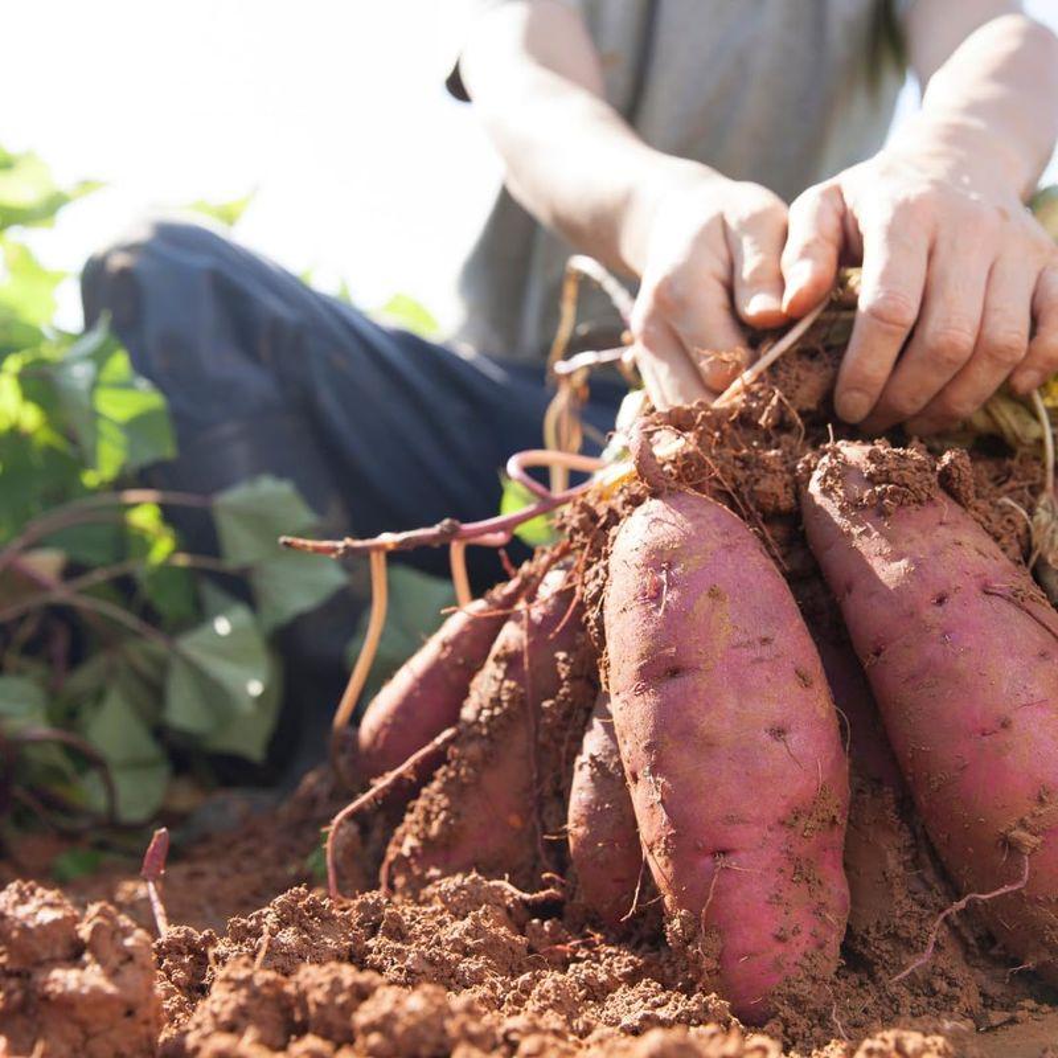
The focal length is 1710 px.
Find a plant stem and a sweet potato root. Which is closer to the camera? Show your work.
Plant stem: pixel (368, 642), depth ≈ 71.9 cm
Sweet potato root: pixel (728, 746), depth ≈ 57.6 cm
Depths: 57.6 < 71.9
Answer: sweet potato root
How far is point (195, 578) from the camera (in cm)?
106.6
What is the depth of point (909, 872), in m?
0.60
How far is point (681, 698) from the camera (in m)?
0.58
